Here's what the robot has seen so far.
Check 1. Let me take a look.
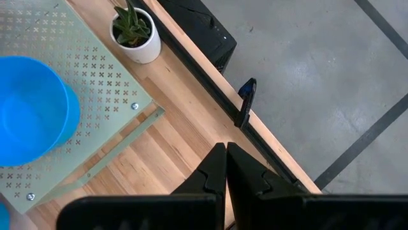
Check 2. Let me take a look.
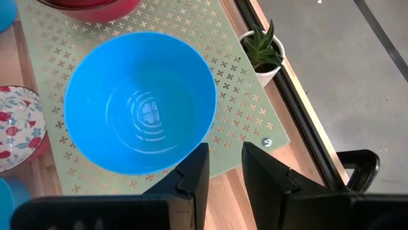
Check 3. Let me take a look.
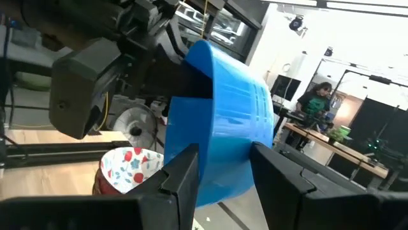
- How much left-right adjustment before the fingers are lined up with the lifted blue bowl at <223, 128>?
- Left 0.3 cm
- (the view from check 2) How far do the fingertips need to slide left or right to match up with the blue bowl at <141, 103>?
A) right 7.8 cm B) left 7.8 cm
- B
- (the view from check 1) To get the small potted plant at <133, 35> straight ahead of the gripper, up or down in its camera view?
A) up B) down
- A
